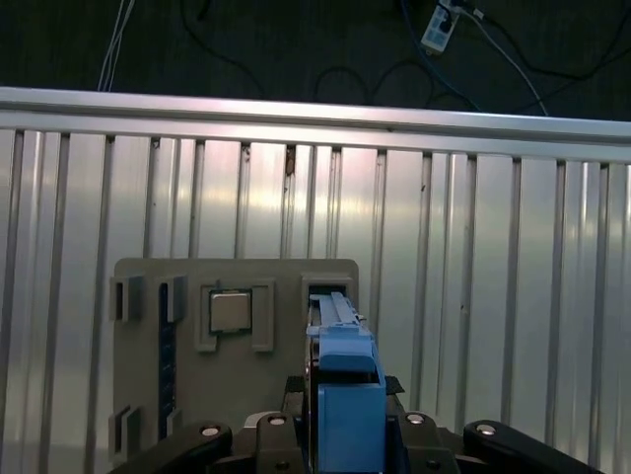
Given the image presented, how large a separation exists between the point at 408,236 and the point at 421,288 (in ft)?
0.154

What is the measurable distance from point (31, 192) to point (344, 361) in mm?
346

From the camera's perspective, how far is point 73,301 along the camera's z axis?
0.338m

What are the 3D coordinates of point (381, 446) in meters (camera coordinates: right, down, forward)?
(0.021, 0.062, 0.119)

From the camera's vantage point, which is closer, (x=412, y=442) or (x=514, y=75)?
(x=412, y=442)

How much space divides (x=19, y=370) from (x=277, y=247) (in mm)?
248

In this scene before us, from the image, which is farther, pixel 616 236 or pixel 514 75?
pixel 514 75

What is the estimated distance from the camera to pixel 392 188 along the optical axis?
34.3cm

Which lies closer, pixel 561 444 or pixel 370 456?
pixel 370 456

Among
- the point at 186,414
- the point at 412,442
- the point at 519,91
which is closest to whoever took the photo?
the point at 412,442

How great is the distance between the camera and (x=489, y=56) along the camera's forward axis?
1196mm

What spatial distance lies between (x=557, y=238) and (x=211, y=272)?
304mm

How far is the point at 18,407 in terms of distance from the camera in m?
0.334

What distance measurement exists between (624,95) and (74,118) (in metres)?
1.499

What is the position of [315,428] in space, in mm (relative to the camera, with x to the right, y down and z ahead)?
(1, 58, 123)

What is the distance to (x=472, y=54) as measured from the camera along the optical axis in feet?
3.920

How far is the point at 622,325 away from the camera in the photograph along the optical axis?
34.0 cm

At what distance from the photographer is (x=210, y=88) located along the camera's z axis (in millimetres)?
1183

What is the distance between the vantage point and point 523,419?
33.6cm

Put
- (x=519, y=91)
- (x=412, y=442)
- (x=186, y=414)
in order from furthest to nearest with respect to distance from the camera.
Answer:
(x=519, y=91) > (x=186, y=414) > (x=412, y=442)

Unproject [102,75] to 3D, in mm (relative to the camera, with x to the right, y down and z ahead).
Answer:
(-651, -514, 1189)

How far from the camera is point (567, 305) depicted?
0.340m

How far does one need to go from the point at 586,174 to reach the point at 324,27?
106.0 centimetres
